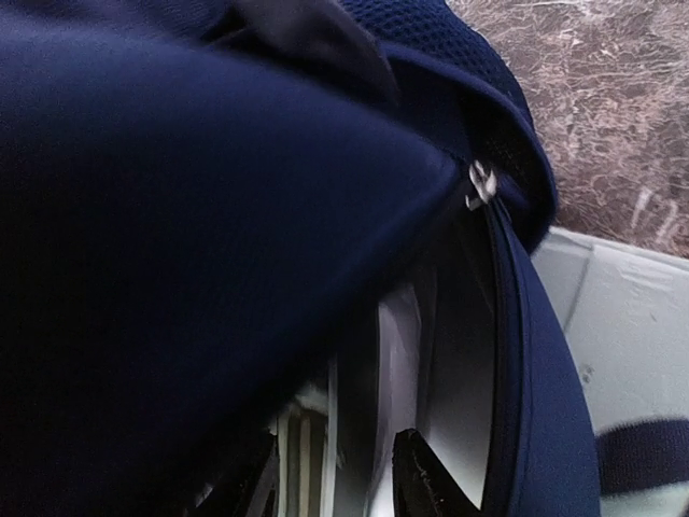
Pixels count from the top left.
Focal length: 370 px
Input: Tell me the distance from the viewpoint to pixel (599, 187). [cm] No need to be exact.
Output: About 16 centimetres from the camera.
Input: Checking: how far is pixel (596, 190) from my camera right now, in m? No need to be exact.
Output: Estimated at 0.16 metres.
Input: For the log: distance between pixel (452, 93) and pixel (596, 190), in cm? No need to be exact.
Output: Around 13 centimetres, point to point.
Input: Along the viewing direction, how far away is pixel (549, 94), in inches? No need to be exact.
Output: Somewhere near 7 inches.
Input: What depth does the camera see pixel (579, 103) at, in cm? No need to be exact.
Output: Maybe 17 centimetres.
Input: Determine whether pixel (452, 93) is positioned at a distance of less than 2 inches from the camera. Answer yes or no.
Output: no
